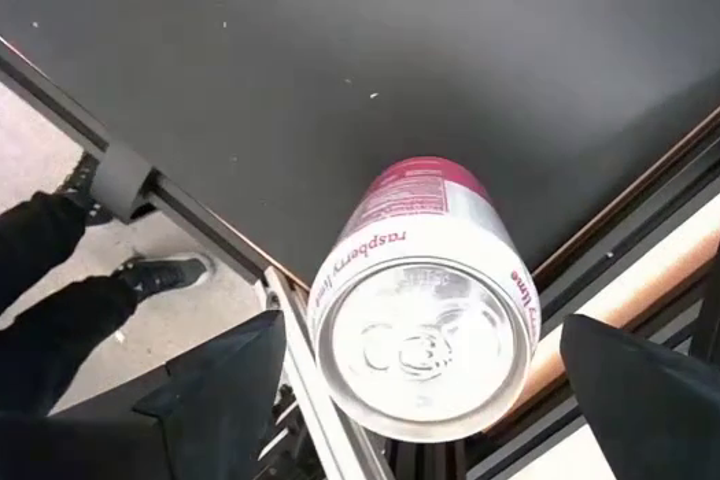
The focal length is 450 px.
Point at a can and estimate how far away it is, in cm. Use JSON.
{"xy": [425, 302], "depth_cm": 12.3}
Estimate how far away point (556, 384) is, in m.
0.265
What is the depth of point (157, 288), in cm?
118.2
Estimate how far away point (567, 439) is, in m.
0.265
